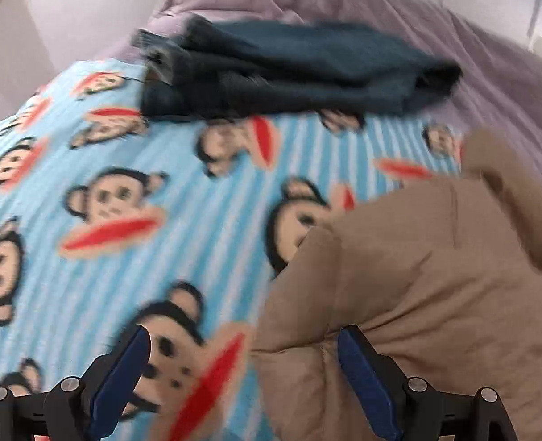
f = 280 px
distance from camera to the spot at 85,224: 15.1 centimetres
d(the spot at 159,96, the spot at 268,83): 10.2 centimetres
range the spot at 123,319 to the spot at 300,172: 14.8 centimetres
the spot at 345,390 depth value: 10.7 centimetres
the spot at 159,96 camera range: 22.2 centimetres
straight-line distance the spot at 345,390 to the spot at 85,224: 18.1 centimetres
